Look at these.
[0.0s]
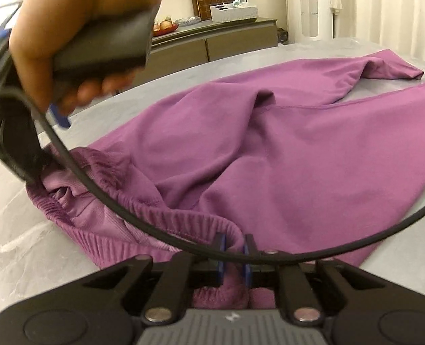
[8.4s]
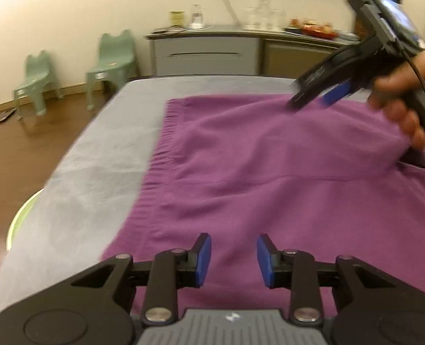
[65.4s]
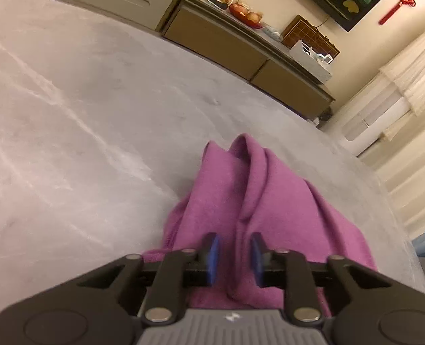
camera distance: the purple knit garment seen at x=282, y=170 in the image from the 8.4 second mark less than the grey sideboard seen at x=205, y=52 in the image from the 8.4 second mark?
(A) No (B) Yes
B
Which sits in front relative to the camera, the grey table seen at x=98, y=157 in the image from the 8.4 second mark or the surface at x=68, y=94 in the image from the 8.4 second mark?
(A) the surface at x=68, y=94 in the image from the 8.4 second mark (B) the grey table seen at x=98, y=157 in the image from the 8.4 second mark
B
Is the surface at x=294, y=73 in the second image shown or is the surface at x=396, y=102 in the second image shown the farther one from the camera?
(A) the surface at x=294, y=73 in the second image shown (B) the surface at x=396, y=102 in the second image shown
A
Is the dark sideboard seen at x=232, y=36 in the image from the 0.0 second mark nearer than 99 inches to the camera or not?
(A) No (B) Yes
B
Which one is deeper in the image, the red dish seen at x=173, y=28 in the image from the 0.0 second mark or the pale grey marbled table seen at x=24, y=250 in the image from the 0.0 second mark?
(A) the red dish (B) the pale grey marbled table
A
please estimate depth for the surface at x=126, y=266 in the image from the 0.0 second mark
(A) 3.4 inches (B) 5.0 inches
A
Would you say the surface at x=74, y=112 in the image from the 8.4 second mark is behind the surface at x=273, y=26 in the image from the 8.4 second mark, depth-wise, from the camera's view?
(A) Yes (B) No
A
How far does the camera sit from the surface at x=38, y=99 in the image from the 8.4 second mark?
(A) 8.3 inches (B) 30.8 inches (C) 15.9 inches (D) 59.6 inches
D
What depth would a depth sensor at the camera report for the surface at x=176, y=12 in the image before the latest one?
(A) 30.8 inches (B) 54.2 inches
B
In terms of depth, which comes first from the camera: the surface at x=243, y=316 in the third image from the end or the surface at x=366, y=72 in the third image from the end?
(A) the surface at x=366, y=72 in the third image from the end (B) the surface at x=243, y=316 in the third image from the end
B
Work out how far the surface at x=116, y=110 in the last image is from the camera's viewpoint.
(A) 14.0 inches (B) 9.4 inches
B
